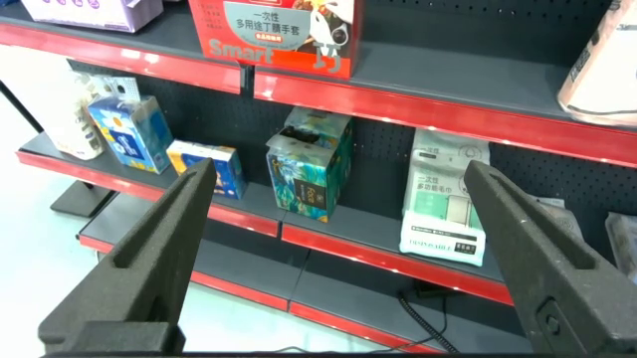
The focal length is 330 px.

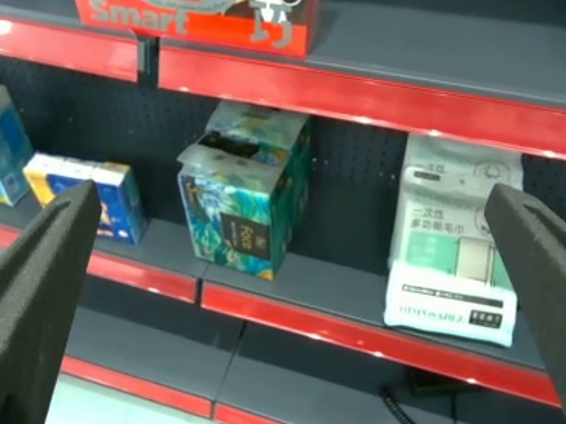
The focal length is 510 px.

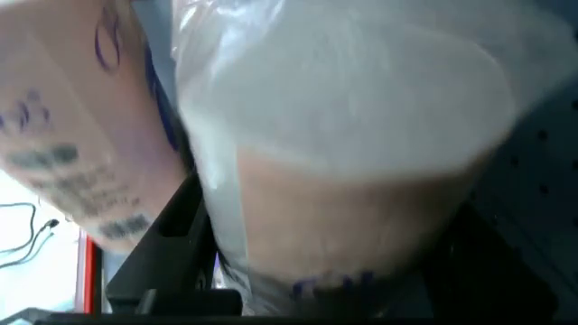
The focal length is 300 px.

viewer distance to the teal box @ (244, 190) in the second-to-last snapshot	62.7 cm
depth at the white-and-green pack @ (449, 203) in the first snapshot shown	68.9 cm
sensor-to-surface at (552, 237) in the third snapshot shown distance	17.0 cm
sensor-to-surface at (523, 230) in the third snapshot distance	18.2 cm
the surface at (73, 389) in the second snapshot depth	110.9 cm
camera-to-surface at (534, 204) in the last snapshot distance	17.7 cm
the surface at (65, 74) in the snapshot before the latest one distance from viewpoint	86.6 cm
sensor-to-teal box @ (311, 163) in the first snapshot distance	62.6 cm
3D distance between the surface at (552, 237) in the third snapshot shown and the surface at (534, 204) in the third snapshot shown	2.0 cm
